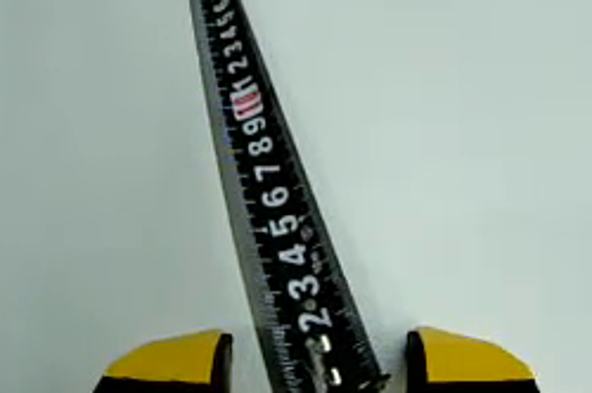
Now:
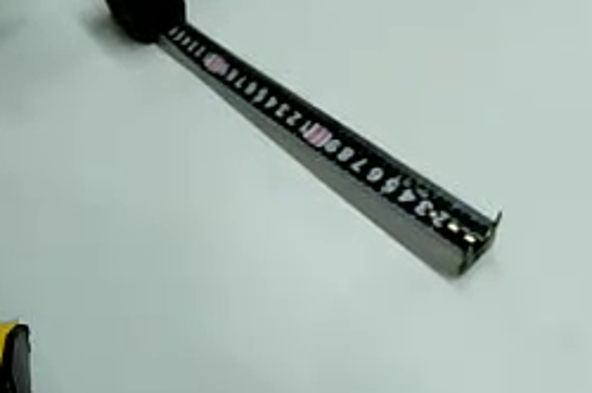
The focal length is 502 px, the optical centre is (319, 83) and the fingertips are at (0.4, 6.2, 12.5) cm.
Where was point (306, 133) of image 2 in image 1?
[236, 93]
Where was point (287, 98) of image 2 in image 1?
[245, 35]
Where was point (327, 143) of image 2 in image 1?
[251, 119]
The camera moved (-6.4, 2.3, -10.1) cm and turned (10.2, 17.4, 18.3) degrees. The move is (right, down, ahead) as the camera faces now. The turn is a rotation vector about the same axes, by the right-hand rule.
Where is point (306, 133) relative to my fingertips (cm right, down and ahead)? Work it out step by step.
Match in image 1: (236, 93)
Lens distortion: small
Without the rotation = (236, 93) rotated by (-10.2, -17.4, -18.3) degrees = (88, 244)
Parallax in x = 88 − 306 = -218 px
Pixels from centre = 88 − 319 = -231 px
Depth = (focal length × move right − pixels from centre × move ahead) ÷ parallax = (502 × (-6.4) − (-231) × (-10.1)) ÷ (-218) = (-3212.8 − 2333.1) ÷ (-218) = -5545.9 ÷ (-218) = 25.4 cm
Right of the camera = (x − centre x) × depth ÷ focal length = (306 − 319) × 25.4 ÷ 502 = -0.7 cm
Down from the camera = (y − centre y) × depth ÷ focal length = (133 − 83) × 25.4 ÷ 502 = 2.5 cm
Offset = (right, down, depth) − fingertips = (-0.7, 2.5, 25.4) − (0.4, 6.2, 12.5) = (-1.1, -3.7, 12.9) cm
Would closing now pinch that exact spot? no
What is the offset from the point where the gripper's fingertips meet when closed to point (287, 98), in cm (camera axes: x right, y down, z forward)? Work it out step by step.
Match in image 1: (245, 35)
Lens distortion: small
Without the rotation = (245, 35) rotated by (-10.2, -17.4, -18.3) degrees = (80, 178)
Parallax in x = 80 − 287 = -207 px
Pixels from centre = 80 − 319 = -239 px
Depth = (focal length × move right − pixels from centre × move ahead) ÷ parallax = (502 × (-6.4) − (-239) × (-10.1)) ÷ (-207) = (-3212.8 − 2413.9) ÷ (-207) = -5626.7 ÷ (-207) = 27.2 cm
Right of the camera = (x − centre x) × depth ÷ focal length = (287 − 319) × 27.2 ÷ 502 = -1.7 cm
Down from the camera = (y − centre y) × depth ÷ focal length = (98 − 83) × 27.2 ÷ 502 = 0.8 cm
Offset = (right, down, depth) − fingertips = (-1.7, 0.8, 27.2) − (0.4, 6.2, 12.5) = (-2.1, -5.4, 14.7) cm
Would closing now pinch that exact spot? no
